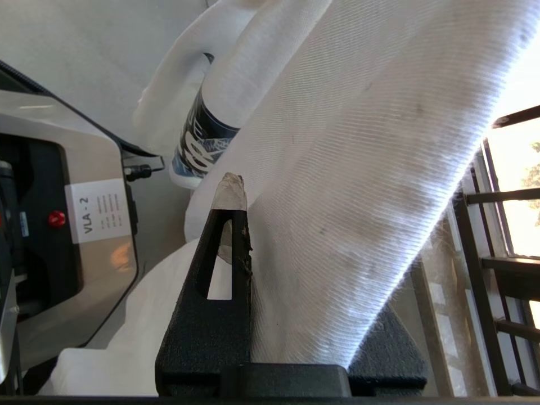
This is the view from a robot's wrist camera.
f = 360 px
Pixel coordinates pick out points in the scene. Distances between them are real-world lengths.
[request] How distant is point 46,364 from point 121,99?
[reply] Approximately 59.0 centimetres.
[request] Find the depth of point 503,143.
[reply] Approximately 68.8 centimetres.
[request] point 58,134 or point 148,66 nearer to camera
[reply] Point 58,134.
